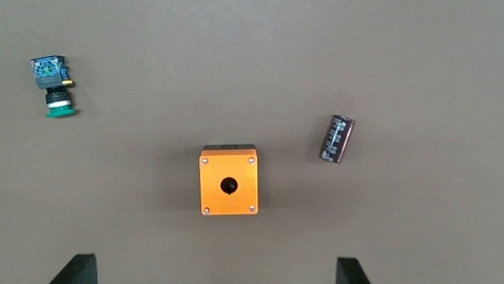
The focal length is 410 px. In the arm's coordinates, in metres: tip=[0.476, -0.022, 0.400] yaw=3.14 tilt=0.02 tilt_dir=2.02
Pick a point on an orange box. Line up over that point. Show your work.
Orange box: at (229, 167)
Going straight down, the gripper lands at: (233, 122)
Error right in the image ≈ -0.005 m
Error up in the image ≈ -0.048 m
Image right, in the arm's axes = (cos(yaw), sin(yaw)) = (cos(3.14), sin(3.14)) = (-1.000, 0.002)
Image up, in the arm's axes = (-sin(yaw), cos(yaw)) = (-0.002, -1.000)
Move = error right × image right + error up × image up = -0.005 × (-1.000, 0.002) + (-0.048) × (-0.002, -1.000) = (0.005, 0.048) m
Goal = tip + move = (0.476, -0.022) + (0.005, 0.048) = (0.481, 0.026) m
Length of the move = √(0.005² + 0.048²) = 0.048 m
Lined up already (within 0.02 m)? 0.048 ≥ 0.02, so no
